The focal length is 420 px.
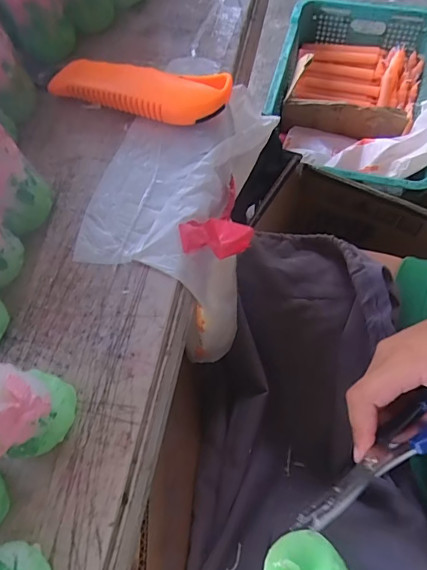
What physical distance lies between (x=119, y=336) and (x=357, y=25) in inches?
43.51

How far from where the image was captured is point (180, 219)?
0.860ft

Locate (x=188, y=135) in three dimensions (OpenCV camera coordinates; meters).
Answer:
(-0.018, -0.104, 0.292)

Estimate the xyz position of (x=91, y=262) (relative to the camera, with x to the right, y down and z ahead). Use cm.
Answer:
(-7.6, -1.4, 26.0)

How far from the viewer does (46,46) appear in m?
0.318

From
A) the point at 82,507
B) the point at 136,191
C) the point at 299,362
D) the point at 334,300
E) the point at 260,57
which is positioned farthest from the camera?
the point at 260,57

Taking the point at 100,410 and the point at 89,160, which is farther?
the point at 89,160

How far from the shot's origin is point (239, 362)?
1.530ft

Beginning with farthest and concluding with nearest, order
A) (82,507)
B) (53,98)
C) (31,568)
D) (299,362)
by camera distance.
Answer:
(299,362) → (53,98) → (82,507) → (31,568)

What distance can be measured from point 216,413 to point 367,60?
99.7 centimetres

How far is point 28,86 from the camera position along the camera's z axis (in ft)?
0.983

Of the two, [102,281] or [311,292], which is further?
[311,292]

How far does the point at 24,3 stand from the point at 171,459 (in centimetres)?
38.3

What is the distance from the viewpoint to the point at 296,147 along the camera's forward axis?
3.012 feet

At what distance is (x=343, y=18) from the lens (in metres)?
0.999

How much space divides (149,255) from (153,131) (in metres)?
0.096

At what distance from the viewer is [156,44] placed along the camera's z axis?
1.089 ft

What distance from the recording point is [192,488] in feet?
1.278

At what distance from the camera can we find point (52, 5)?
0.996 feet

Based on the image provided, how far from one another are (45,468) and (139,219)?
0.499 ft

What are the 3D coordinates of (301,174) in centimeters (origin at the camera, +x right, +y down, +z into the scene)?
(16.5, -20.7, 78.9)
